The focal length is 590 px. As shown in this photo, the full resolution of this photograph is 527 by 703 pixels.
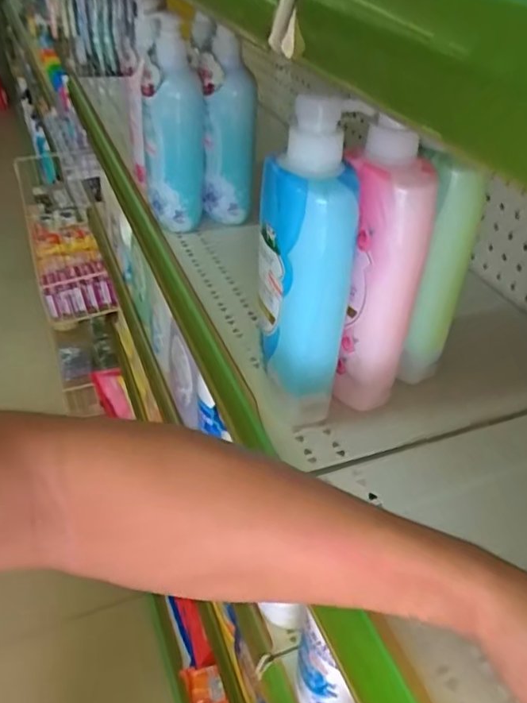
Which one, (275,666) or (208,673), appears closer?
(275,666)

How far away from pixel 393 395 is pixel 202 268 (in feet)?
1.023

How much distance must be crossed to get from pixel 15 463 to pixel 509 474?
0.360 meters

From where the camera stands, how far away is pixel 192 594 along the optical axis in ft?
1.041

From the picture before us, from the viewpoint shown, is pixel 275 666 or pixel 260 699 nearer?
pixel 275 666

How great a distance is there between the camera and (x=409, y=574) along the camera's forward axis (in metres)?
0.286

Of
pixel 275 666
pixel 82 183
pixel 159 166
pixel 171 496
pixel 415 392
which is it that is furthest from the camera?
pixel 82 183

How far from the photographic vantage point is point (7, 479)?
0.282m

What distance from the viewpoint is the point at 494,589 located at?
0.897 feet

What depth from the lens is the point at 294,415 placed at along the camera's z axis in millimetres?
490

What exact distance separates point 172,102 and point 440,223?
15.96 inches

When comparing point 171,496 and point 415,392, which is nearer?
point 171,496

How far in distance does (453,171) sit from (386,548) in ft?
0.914

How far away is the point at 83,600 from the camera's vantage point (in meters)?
1.525

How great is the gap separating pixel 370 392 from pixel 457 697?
240 millimetres

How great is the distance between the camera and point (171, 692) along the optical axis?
4.371 ft

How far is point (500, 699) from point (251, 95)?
63.8 centimetres

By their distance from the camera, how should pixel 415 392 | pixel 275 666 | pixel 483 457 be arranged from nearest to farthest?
pixel 483 457 < pixel 415 392 < pixel 275 666

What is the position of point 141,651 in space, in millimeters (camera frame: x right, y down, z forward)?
(-294, 726, 1418)

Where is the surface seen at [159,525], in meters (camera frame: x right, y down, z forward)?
(-0.054, 0.089, 0.304)

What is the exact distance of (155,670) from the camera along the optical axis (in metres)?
1.372

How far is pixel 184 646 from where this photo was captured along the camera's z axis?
130.9cm

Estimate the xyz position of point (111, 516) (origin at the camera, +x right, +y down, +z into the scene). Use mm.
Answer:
(-77, 84, 302)
